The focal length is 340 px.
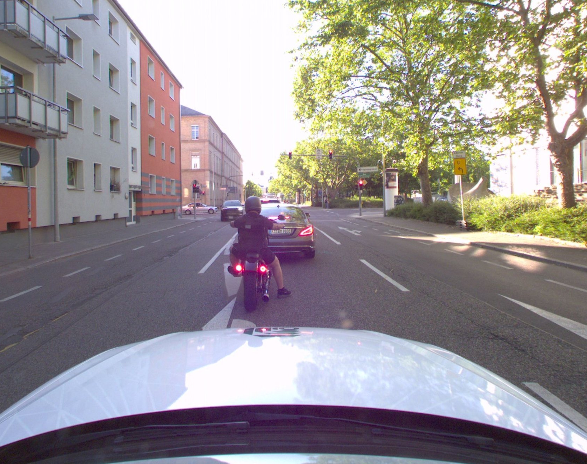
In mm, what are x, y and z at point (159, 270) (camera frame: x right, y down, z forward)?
(-3121, 853, 7722)

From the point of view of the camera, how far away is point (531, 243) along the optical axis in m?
11.1

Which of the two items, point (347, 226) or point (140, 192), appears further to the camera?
point (140, 192)

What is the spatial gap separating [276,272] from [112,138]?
16933mm

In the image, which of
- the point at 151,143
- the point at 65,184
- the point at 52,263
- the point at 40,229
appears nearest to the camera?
the point at 52,263

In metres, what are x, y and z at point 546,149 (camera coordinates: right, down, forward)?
(8.37, -2.77, 11.88)

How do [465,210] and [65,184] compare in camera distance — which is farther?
[465,210]

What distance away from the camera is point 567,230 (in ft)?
35.5

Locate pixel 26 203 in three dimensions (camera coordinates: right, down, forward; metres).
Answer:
(-9.31, -0.98, 11.04)

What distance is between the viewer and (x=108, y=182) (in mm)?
16786

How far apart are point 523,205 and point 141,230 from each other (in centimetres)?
1763

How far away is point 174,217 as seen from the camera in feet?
96.1

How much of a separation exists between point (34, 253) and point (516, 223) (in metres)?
16.3

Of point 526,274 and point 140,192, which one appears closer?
point 526,274

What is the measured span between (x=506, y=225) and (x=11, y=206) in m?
17.4

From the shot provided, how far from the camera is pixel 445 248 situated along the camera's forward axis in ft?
35.8

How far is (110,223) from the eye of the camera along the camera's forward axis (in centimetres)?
1751

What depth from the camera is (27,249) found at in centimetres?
1061

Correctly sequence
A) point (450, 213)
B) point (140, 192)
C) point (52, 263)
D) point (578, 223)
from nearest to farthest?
point (52, 263) → point (578, 223) → point (450, 213) → point (140, 192)

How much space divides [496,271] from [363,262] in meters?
2.69

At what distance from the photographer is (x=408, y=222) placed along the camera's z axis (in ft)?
67.3

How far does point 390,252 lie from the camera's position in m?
9.99

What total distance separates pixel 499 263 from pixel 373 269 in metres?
3.26
